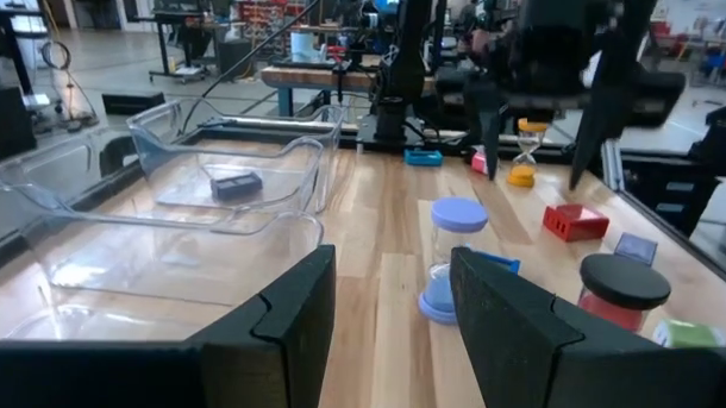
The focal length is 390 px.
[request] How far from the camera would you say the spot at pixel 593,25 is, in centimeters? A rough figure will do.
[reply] 29
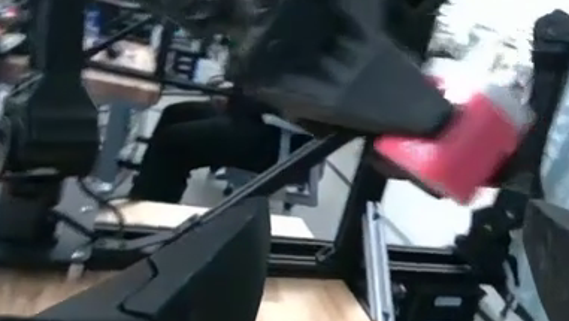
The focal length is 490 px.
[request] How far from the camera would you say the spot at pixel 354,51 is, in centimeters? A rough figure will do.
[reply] 16
